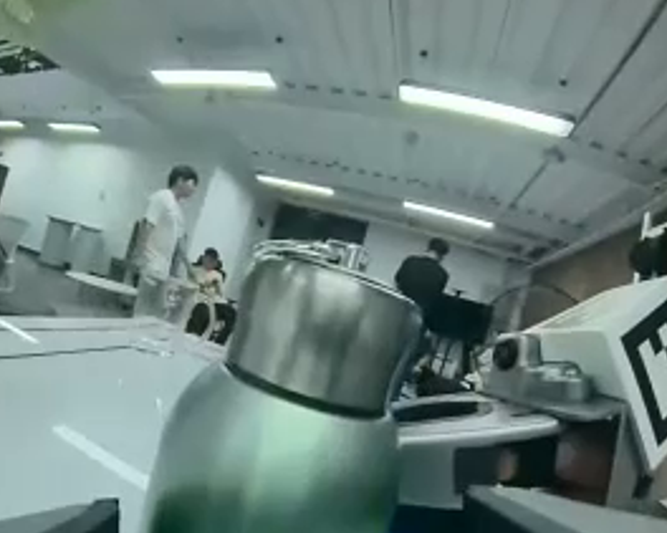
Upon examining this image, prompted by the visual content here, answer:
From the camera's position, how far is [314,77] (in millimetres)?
3247

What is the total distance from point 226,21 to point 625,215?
4.10 m

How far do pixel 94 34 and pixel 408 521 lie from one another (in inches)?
168.09

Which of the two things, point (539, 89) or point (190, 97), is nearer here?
point (539, 89)

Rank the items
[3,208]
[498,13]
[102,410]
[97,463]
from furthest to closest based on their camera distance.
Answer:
[3,208], [498,13], [102,410], [97,463]

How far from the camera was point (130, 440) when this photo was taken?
8.49 inches

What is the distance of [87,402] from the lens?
24.3cm

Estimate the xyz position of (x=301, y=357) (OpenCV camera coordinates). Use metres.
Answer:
(-0.008, 0.023, 0.094)

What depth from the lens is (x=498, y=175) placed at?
4056mm

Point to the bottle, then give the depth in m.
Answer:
[264, 498], 0.071 m

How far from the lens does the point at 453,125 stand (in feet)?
10.76

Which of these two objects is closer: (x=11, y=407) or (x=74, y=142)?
(x=11, y=407)

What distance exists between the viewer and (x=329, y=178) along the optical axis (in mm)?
5034

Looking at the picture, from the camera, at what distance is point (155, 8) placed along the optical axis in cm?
258.4

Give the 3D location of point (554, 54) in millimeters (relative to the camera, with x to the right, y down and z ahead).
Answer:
(1450, -1396, 2200)

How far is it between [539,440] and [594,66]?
294.1 cm

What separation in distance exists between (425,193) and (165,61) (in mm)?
3432

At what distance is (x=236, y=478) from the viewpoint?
72 mm
